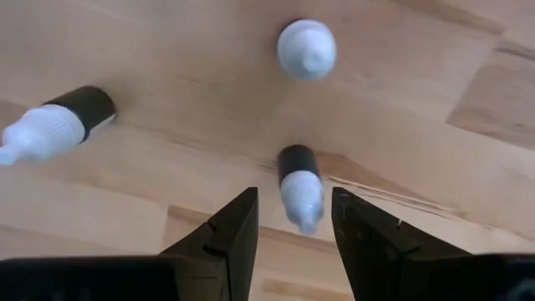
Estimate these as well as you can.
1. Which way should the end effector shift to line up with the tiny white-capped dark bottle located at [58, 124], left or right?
Left
